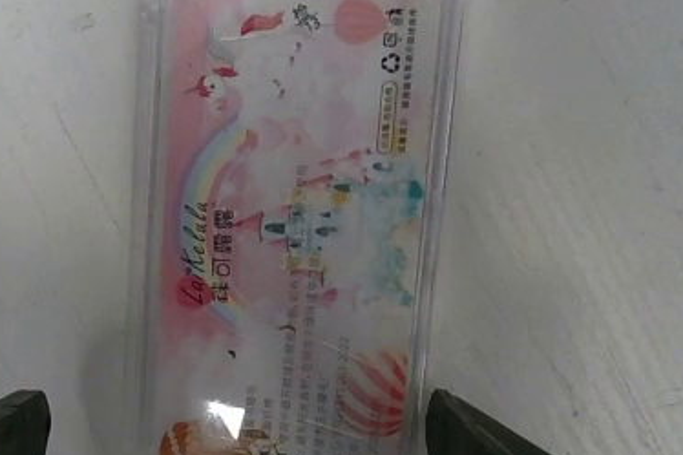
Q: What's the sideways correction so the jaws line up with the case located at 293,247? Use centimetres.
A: right: 1.2 centimetres
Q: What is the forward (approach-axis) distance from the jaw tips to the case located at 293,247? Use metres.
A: about 0.019 metres
